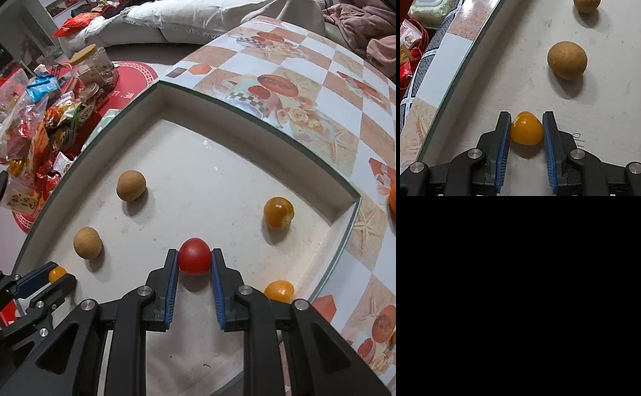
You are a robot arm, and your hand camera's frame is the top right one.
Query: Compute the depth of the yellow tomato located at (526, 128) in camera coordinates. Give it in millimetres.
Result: 113 mm.
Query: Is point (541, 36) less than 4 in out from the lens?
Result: No.
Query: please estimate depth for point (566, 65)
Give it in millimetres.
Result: 118 mm.
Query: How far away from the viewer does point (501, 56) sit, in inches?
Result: 5.7 in.
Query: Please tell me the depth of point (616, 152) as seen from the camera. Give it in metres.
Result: 0.128 m.
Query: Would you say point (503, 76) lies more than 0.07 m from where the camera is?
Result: Yes.
